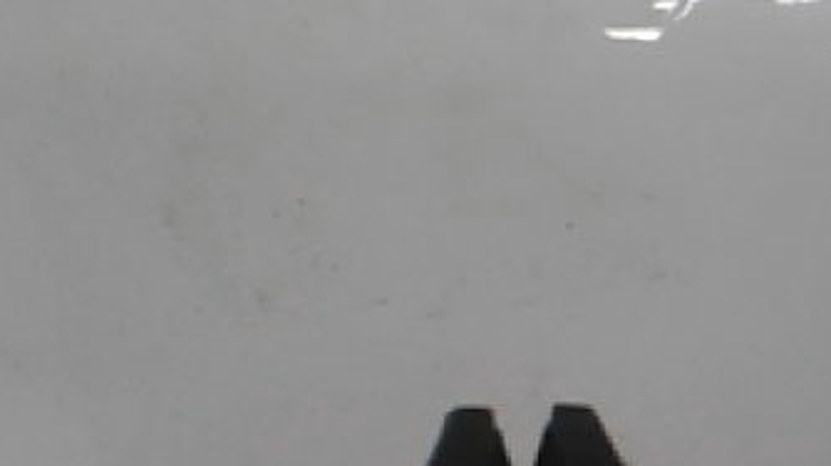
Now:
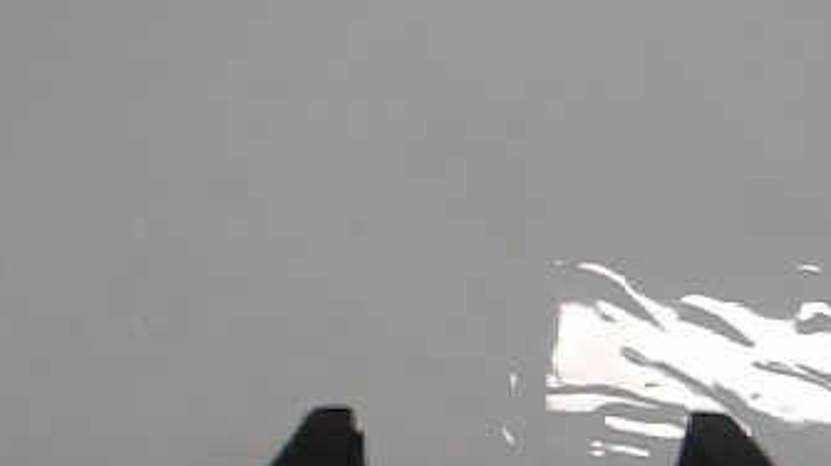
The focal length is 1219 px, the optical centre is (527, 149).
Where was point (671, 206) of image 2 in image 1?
out of view
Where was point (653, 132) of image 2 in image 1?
out of view
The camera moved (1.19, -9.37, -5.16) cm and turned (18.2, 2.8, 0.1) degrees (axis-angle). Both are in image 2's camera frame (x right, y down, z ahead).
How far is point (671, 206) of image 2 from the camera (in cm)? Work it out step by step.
Same point in image 1: out of view, so can't triangulate
Depth ≈ 27.1 cm
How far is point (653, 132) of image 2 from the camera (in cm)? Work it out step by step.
Same point in image 1: out of view, so can't triangulate
Depth ≈ 27.7 cm
